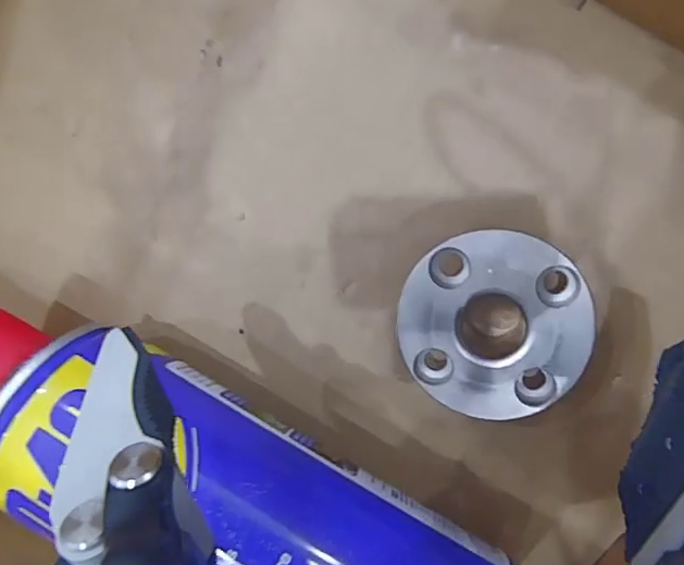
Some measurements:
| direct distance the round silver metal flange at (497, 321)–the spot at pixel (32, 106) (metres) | 0.18 |
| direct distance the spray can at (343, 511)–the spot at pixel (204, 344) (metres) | 0.08 |
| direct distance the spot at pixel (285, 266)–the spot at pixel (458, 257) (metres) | 0.06 |
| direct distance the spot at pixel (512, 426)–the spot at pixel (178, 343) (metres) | 0.12 |
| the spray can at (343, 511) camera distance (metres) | 0.15 |
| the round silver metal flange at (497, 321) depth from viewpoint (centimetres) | 15 |
